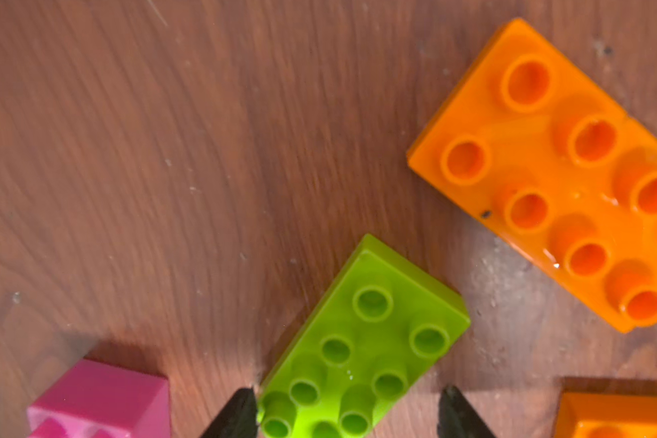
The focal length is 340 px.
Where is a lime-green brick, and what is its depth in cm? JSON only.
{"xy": [390, 318], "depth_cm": 8.4}
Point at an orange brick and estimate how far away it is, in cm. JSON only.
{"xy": [537, 154], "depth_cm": 6.7}
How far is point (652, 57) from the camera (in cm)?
7.0
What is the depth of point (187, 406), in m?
0.115
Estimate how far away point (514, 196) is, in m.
0.068
